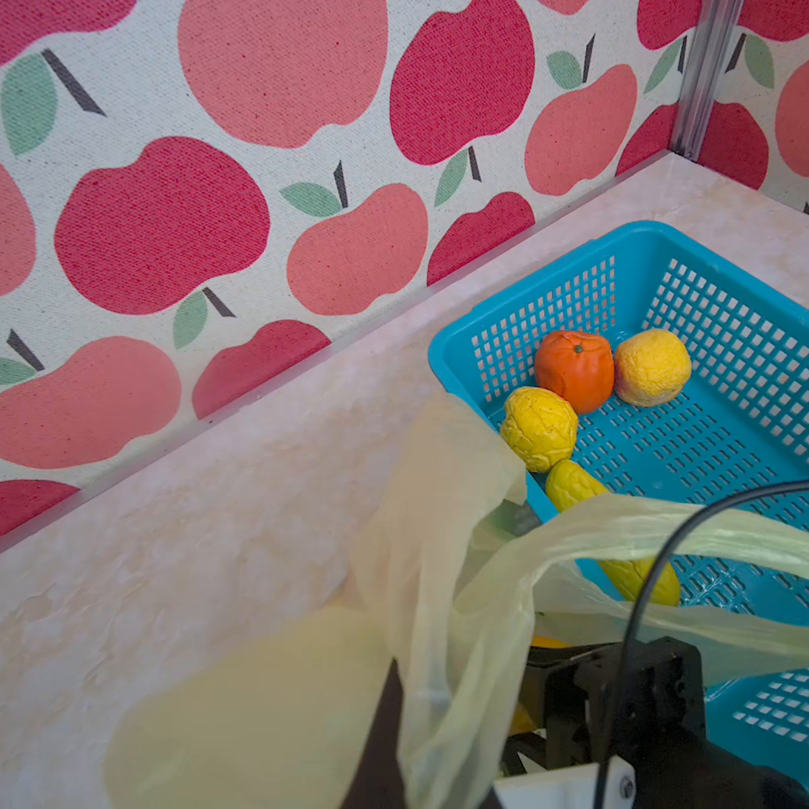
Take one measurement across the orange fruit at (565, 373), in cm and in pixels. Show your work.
Actual size ≈ 7.0 cm
Edge pixels: (535, 373), (614, 373)
Size in the image = 614 − 535 = 79 px
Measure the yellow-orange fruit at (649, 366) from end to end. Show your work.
Actual size ≈ 6.2 cm
Edge pixels: (639, 334), (662, 403)
Size in the image = √((662 − 639)² + (403 − 334)²) = 73 px
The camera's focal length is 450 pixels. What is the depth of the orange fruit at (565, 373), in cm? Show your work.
Distance = focal length × actual size ÷ size in the image = 450 × 7.0 ÷ 79 = 39.9 cm
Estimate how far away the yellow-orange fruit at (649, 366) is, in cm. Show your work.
Distance = focal length × actual size ÷ size in the image = 450 × 6.2 ÷ 73 = 38.2 cm
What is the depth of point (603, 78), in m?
0.574
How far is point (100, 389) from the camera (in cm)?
48.1
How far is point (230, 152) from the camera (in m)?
0.417
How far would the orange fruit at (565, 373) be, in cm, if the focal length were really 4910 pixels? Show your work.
Distance = focal length × actual size ÷ size in the image = 4910 × 7.0 ÷ 79 = 435.1 cm
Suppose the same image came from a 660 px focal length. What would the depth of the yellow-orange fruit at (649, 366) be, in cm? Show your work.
Distance = focal length × actual size ÷ size in the image = 660 × 6.2 ÷ 73 = 56.1 cm
